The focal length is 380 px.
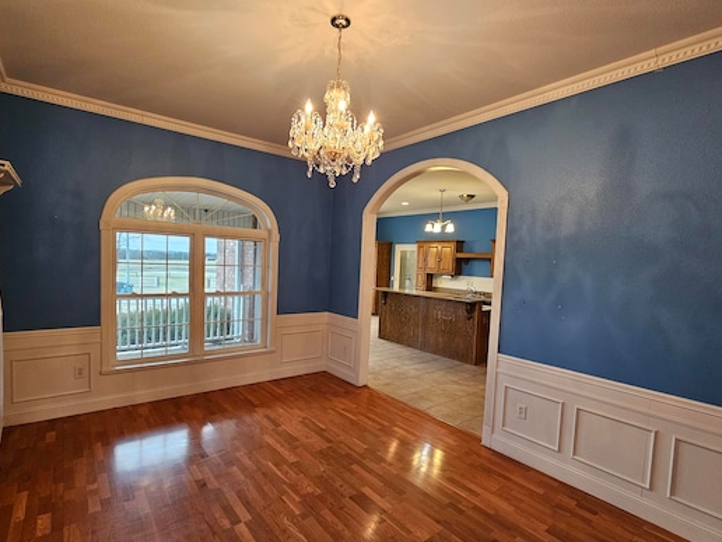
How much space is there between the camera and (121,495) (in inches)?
91.2

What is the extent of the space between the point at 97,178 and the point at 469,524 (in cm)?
413

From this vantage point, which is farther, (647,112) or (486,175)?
(486,175)

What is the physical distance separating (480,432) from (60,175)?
4.49m

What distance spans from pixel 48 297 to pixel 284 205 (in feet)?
8.45

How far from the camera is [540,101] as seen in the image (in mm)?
3067

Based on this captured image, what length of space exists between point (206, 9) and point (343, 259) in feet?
10.4

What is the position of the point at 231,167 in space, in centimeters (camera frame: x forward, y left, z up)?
(429, 148, 117)

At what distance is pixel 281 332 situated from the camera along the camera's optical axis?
4796 mm

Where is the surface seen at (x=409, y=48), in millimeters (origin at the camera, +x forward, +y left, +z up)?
(2479, -298, 1409)

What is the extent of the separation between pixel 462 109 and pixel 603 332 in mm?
2137

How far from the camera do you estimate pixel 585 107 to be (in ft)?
9.35

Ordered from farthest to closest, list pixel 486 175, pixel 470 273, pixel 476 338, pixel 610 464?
1. pixel 470 273
2. pixel 476 338
3. pixel 486 175
4. pixel 610 464

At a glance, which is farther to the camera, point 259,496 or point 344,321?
point 344,321

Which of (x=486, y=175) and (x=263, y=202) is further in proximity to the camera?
(x=263, y=202)

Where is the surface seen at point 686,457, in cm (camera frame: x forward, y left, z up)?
(236, -196, -113)

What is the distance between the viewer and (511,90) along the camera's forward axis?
3.05 m

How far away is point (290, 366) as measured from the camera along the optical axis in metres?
4.88

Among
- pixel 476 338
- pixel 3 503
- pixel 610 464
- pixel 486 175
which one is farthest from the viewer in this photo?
pixel 476 338

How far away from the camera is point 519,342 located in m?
3.20

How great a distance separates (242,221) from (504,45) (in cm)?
323

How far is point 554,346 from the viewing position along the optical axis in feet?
9.76

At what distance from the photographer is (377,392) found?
448cm
